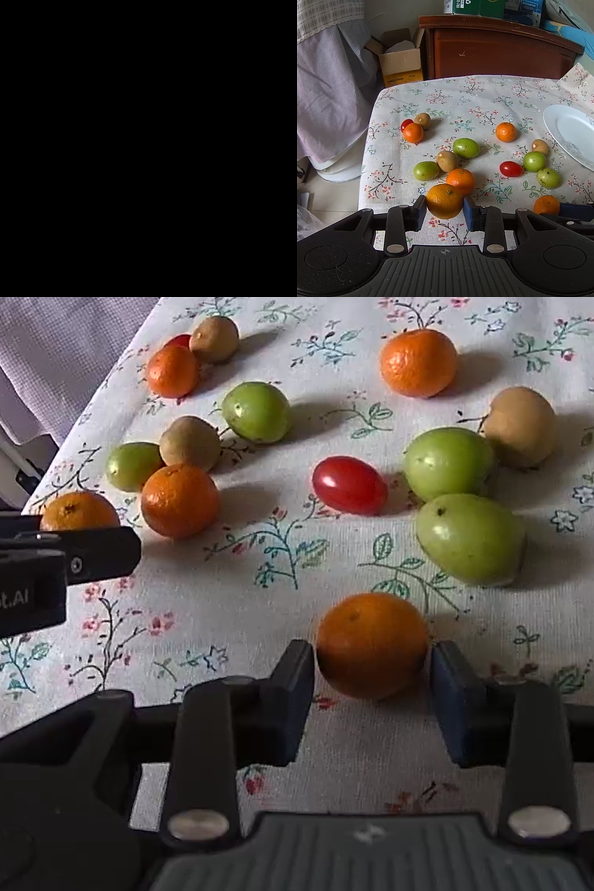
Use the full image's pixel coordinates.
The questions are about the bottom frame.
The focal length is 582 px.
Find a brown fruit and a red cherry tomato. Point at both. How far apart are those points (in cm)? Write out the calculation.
Brown fruit: at (520, 426), depth ≈ 20.0 cm
Red cherry tomato: at (349, 484), depth ≈ 21.0 cm
Gap in the image plane ≈ 6.4 cm
Depth gap = 21.0 − 20.0 = 1.0 cm
Distance = √(gap in the image plane² + depth gap²) = √(6.4² + 1.0²) = 6.5 cm
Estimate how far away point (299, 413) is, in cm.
26.8
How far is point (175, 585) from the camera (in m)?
0.22
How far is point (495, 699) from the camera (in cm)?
10.0
